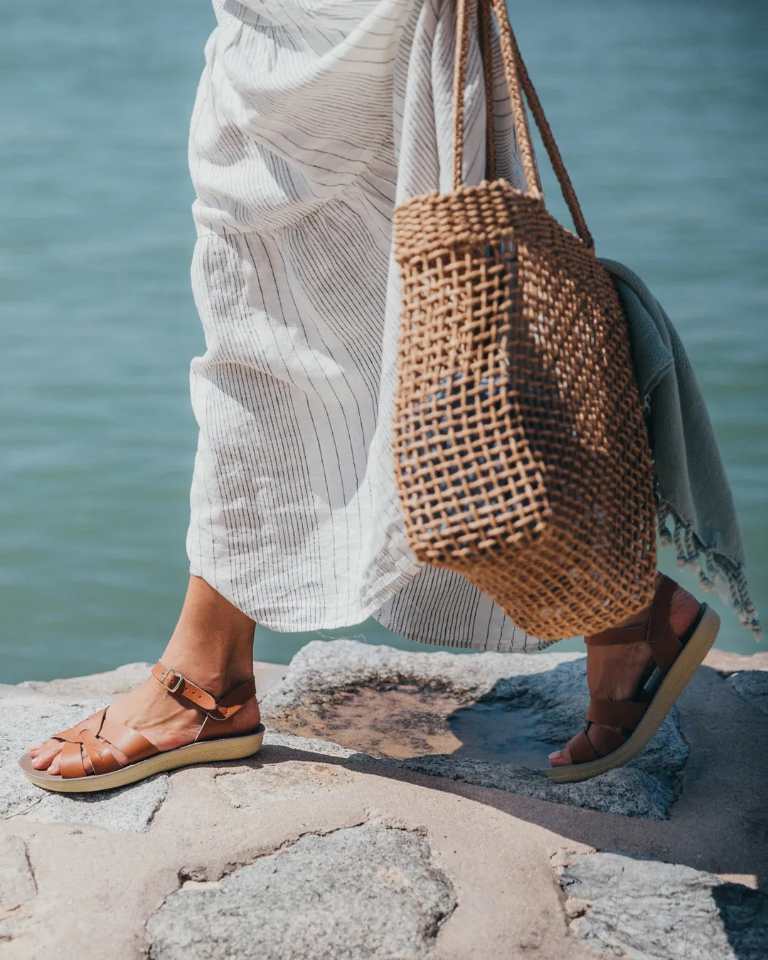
Q1. Give the true size of the tan leather sandal at column 141, row 747 along its longest axis. A rough figure will do. Don't use digits.
A1. Twenty-six centimetres

